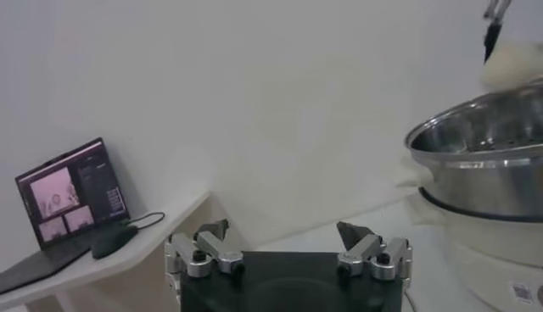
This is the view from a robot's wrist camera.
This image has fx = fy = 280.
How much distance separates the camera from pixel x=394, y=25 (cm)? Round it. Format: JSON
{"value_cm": 63}
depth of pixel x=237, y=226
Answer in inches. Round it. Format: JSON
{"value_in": 32}
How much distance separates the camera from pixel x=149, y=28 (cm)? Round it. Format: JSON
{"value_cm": 74}
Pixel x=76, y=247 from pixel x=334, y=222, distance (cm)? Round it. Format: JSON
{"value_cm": 68}
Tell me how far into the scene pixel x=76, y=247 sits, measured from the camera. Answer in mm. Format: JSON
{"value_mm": 723}
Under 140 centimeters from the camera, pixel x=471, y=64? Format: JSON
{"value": true}
